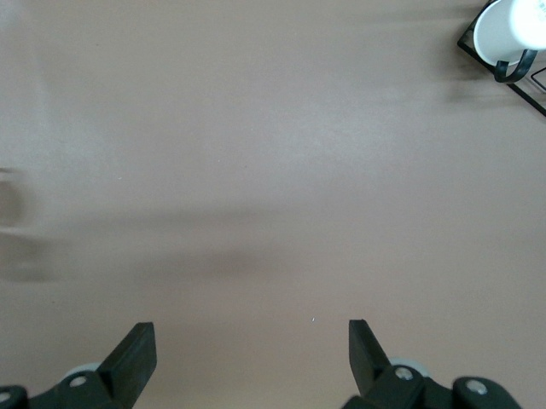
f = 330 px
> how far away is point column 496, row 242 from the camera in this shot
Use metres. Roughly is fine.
0.60 meters
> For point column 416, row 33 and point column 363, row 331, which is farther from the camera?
Point column 416, row 33
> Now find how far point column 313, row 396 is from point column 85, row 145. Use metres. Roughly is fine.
0.64 meters
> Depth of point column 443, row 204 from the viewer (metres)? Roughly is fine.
0.59 meters
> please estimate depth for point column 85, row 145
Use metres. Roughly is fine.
0.59 meters
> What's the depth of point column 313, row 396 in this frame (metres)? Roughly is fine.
0.64 meters
